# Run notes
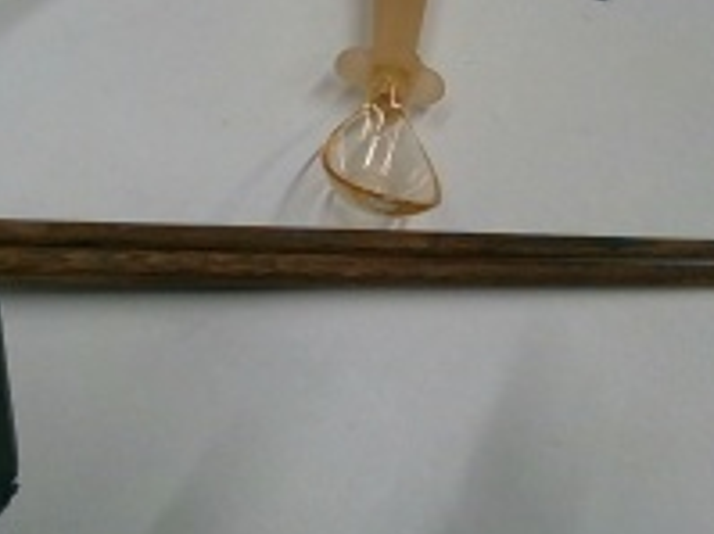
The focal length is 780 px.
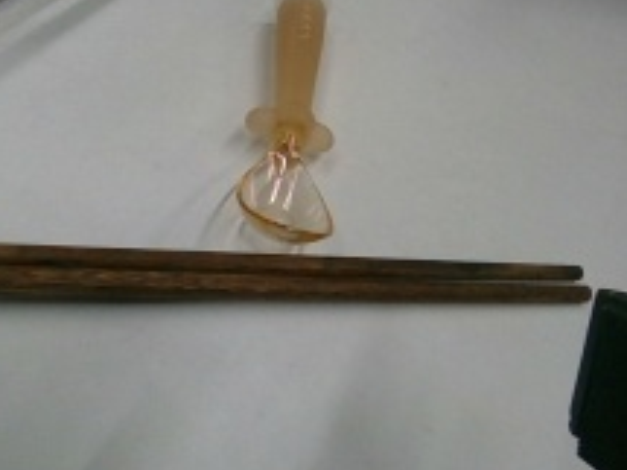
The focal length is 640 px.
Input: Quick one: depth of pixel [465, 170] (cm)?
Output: Around 22.2 centimeters.
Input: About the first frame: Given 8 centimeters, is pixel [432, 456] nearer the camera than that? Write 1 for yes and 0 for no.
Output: 0
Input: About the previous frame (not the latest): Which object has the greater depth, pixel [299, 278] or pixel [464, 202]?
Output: I'd go with pixel [464, 202].
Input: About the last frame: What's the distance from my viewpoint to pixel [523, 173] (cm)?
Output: 22.9 centimeters, roughly.
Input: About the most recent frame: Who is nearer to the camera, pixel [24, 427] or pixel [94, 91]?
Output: That's pixel [24, 427].
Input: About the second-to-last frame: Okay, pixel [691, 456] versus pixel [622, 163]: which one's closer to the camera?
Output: The nearer one is pixel [691, 456].
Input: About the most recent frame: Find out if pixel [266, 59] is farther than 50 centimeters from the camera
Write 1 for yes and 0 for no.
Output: 0
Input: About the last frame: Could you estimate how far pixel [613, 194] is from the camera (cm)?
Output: Its depth is about 23.4 centimeters.
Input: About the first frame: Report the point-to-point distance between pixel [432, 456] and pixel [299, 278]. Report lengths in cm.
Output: Roughly 4.3 centimeters.
